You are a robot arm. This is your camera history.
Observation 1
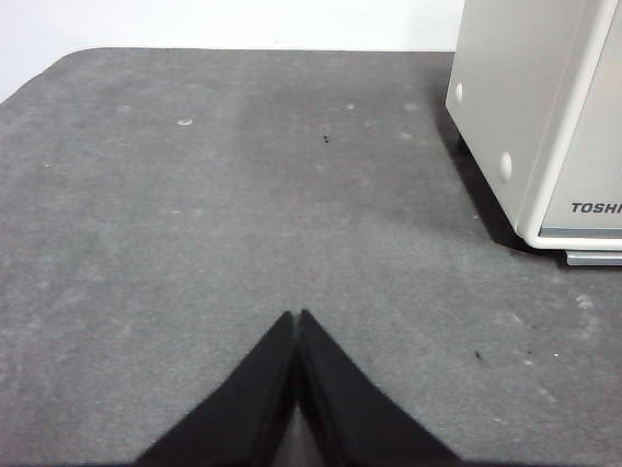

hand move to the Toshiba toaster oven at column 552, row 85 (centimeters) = right: 13.2, up: 3.8, forward: 16.1
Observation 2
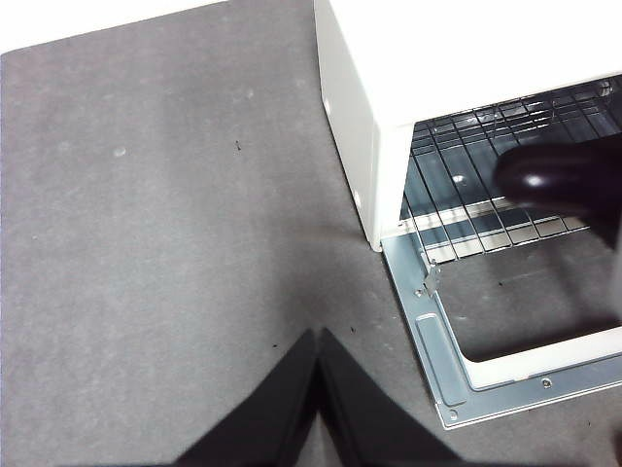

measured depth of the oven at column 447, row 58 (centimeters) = 27.6
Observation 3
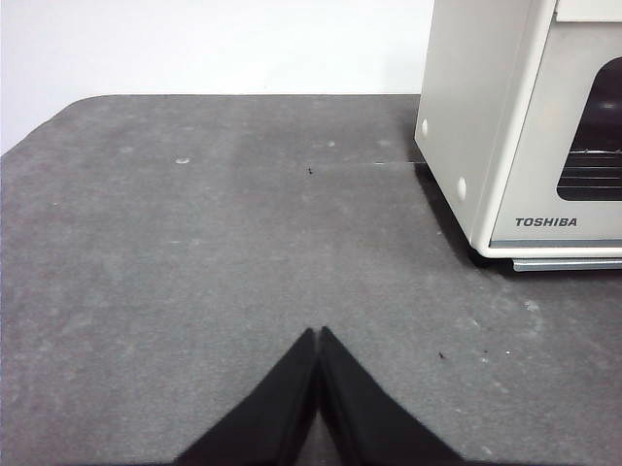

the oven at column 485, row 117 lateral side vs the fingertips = right
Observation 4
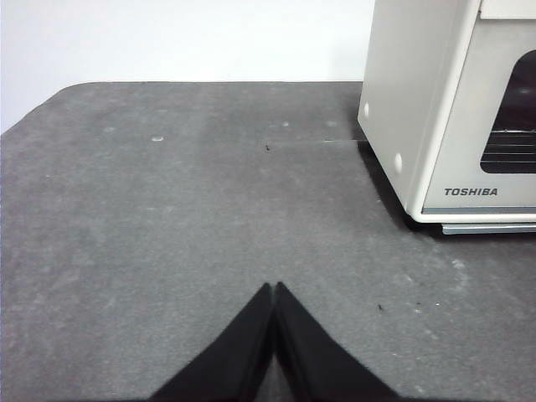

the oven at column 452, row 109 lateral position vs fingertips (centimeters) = right: 11.6
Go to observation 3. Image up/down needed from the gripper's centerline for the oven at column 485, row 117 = up
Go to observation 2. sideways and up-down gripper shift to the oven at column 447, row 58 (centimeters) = right: 7.9, up: 7.6
